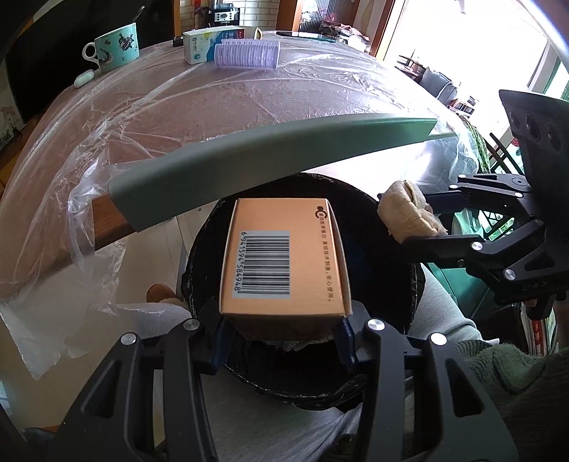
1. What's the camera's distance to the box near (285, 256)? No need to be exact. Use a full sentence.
The estimated depth of the box near (285, 256) from the camera is 9 centimeters.
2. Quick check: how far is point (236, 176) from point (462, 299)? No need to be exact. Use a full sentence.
The real-world distance between point (236, 176) and point (462, 299) is approximately 120 centimeters.
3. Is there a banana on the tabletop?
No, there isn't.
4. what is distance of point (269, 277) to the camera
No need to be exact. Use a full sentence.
Point (269, 277) appears at a camera distance of 8 centimeters.
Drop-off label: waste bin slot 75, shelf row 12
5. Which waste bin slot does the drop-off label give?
Slot 75.
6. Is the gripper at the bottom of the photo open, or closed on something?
Closed on something.
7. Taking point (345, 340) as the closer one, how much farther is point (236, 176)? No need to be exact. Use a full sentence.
The range offset of point (236, 176) beyond point (345, 340) is 4 centimeters.
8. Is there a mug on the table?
Yes, there is.
